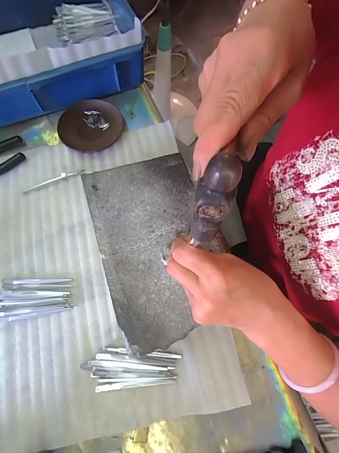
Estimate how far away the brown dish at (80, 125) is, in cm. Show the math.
Endpoints: (57, 126), (124, 125)
Physical size ≈ 12.5 cm
Size in pixels = √((124 - 57)² + (126 - 125)²) = 67 px
Focal length ≈ 220 px
Depth = focal length · physical size / size in pixels = 220 · 12.5 / 67 = 41.0 cm
